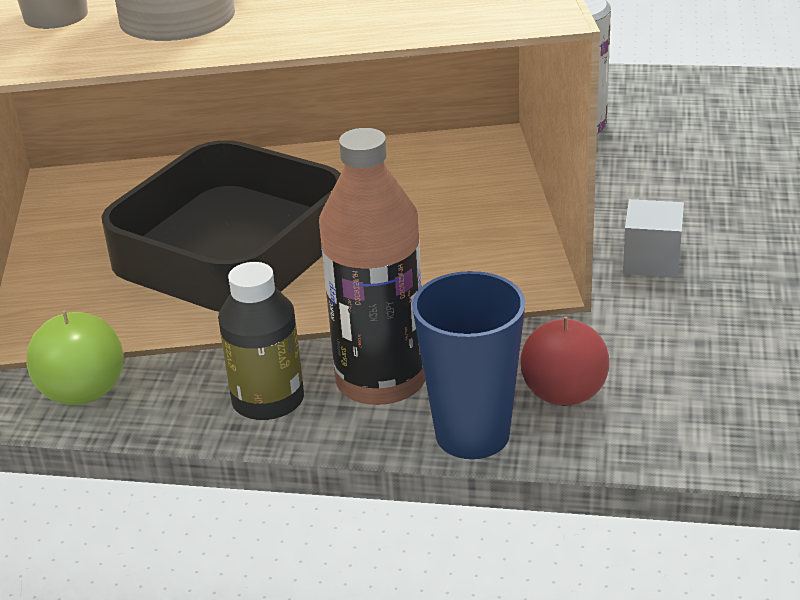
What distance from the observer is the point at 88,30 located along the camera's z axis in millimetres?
972

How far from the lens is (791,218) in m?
1.15

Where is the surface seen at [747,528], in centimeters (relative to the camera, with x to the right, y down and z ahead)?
(47.4, 31.1, 188.8)

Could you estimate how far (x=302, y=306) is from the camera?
1075 mm

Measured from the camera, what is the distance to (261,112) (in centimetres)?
126.8

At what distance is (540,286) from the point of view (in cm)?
107.9

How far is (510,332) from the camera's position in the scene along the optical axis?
0.87m

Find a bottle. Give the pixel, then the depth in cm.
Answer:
(260, 345), 93.6 cm

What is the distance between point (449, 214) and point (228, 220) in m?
0.19

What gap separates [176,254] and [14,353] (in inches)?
5.60

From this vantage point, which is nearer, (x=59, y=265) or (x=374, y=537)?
(x=59, y=265)

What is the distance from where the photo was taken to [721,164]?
48.34 inches

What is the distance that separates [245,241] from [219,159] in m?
0.10

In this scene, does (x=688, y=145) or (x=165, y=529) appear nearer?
(x=688, y=145)

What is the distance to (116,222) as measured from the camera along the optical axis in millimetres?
1131

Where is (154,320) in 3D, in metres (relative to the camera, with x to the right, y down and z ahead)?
(-0.190, 0.016, 1.070)

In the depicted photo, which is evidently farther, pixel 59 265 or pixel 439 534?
pixel 439 534

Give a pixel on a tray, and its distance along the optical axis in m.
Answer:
[218,220], 1.180 m

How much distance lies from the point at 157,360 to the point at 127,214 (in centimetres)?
16.2
